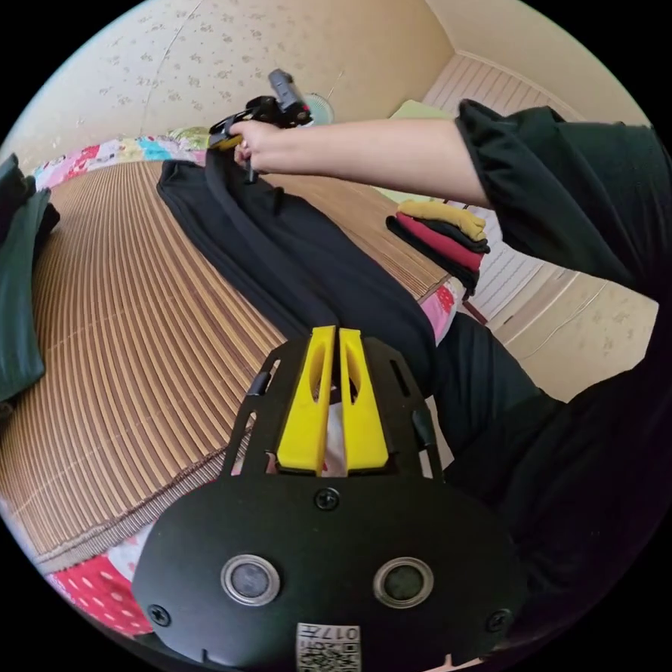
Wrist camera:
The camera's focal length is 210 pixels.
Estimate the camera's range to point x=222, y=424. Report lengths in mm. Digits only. 143
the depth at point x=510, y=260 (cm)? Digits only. 203.2
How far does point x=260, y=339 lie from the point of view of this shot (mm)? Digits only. 212
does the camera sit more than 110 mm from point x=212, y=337 yep
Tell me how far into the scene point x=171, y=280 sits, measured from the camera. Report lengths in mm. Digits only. 203
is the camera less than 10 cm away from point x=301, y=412 yep
